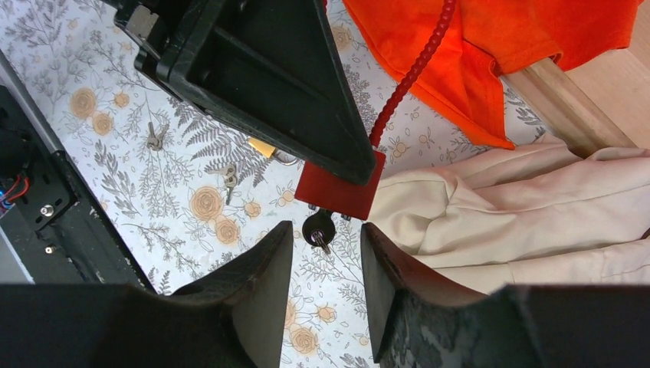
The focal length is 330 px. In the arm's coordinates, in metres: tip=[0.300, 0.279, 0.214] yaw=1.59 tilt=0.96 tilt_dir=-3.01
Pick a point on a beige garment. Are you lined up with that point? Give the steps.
Beige garment: pixel (529, 215)
Where the gripper would land if lowered straight down: (326, 228)
Offset right in the picture ≈ 0.134 m
Offset up in the picture ≈ 0.004 m
Picture right, in the arm's axes = (cos(yaw), sin(yaw)) = (cos(1.59), sin(1.59)) = (-0.019, 1.000)
Picture up, in the arm's axes = (-sin(yaw), cos(yaw)) = (-1.000, -0.019)
Move = offset right × picture right + offset up × picture up = 0.134 × (-0.019, 1.000) + 0.004 × (-1.000, -0.019) = (-0.007, 0.134) m
Goal = tip + move = (0.300, 0.279) + (-0.007, 0.134) = (0.293, 0.413) m
Distance to move = √((-0.007)² + 0.134²) = 0.134 m
Lined up (within 0.02 m)? 0.134 ≥ 0.02, so no
